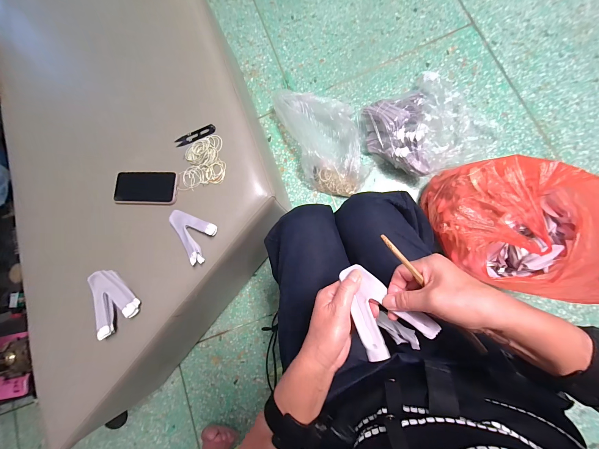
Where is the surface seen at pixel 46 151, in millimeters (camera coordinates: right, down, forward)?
(-644, -186, 649)

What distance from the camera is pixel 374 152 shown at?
0.877 m

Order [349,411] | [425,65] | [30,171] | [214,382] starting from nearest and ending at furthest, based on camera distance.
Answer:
[349,411] → [30,171] → [214,382] → [425,65]

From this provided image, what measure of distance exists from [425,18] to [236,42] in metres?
0.762

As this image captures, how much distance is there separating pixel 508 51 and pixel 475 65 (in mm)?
125

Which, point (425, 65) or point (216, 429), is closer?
point (216, 429)

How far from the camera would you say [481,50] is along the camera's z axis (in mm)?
925

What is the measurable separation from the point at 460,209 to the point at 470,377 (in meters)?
0.441

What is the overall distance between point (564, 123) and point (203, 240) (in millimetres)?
1201

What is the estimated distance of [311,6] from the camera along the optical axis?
3.462ft

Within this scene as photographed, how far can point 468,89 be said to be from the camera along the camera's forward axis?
0.907 m

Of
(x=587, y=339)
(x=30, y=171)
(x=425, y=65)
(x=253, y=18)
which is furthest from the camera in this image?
(x=253, y=18)

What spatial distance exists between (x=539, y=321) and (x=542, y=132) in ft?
3.160

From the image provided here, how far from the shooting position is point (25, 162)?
66.0 cm

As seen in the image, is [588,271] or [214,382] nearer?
[588,271]

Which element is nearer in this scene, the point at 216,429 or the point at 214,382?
the point at 216,429

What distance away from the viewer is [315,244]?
431mm

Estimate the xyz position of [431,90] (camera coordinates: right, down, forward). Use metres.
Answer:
(0.441, -0.451, 0.854)

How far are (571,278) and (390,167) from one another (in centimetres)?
54.4

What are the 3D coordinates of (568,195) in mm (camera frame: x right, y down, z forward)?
(722, -79, 686)

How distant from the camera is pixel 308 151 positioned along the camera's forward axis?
0.840 m

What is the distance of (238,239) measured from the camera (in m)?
0.576

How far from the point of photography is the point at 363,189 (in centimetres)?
88.9
